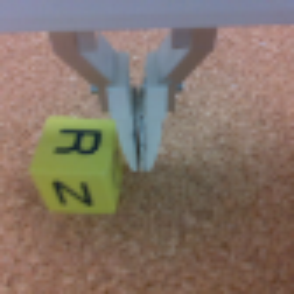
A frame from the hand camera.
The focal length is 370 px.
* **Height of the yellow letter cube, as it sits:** 1.4 in
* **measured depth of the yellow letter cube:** 6.4 in
